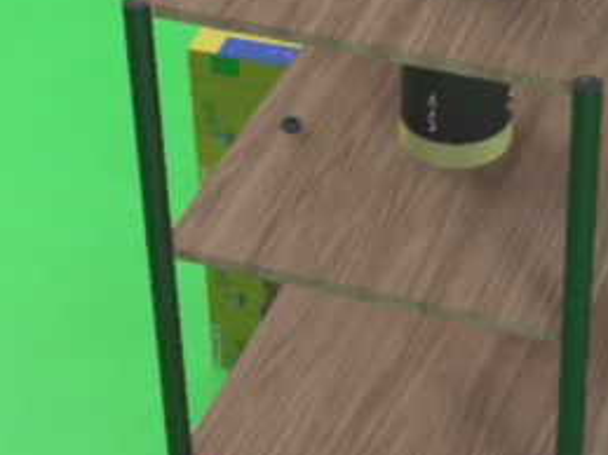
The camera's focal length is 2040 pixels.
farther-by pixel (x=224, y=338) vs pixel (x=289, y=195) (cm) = 53
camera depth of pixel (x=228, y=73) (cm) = 142
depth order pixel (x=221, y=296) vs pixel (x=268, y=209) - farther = pixel (x=221, y=296)
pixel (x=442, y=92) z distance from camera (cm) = 103
